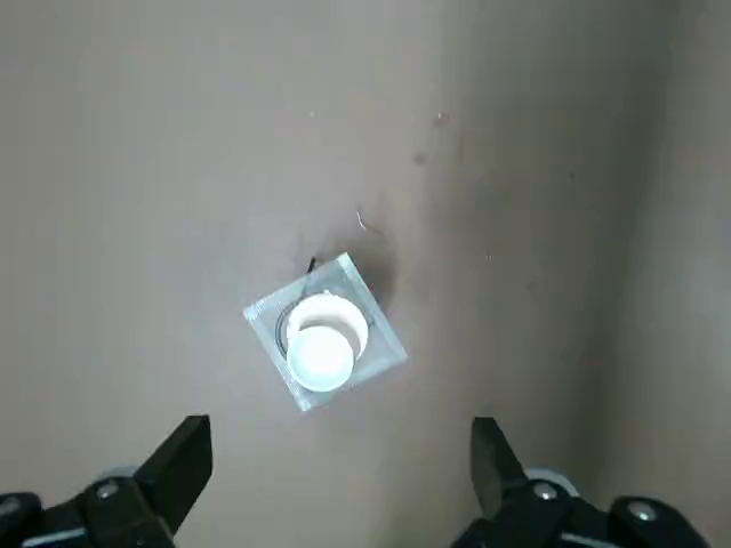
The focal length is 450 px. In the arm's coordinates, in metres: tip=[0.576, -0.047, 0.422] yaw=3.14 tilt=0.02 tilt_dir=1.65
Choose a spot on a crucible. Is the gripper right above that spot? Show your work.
Crucible: at (322, 343)
Spot straight below the gripper: (363, 287)
Gap right in the image ~ -0.040 m
Gap up in the image ~ -0.051 m
Image right, in the arm's axes = (cos(yaw), sin(yaw)) = (cos(3.14), sin(3.14)) = (-1.000, 0.002)
Image up, in the arm's axes = (-sin(yaw), cos(yaw)) = (-0.002, -1.000)
Move = gap right * image right + gap up * image up = -0.040 * (-1.000, 0.002) + (-0.051) * (-0.002, -1.000) = (0.040, 0.051) m
Target = tip + move = (0.576, -0.047) + (0.040, 0.051) = (0.616, 0.004) m
Length of the move = sqrt(0.040**2 + 0.051**2) = 0.065 m
Lined up (within 0.02 m)? 0.065 >= 0.02, so no
